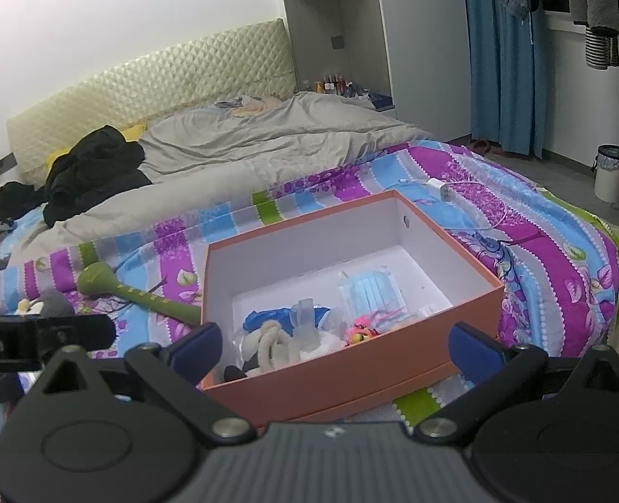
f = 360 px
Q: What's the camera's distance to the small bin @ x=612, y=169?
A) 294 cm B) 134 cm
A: B
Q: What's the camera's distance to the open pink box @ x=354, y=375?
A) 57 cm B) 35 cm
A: B
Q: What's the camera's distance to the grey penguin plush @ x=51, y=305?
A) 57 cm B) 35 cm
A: A
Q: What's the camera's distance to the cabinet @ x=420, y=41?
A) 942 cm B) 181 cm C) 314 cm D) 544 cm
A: B
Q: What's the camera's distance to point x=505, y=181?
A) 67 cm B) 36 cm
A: A
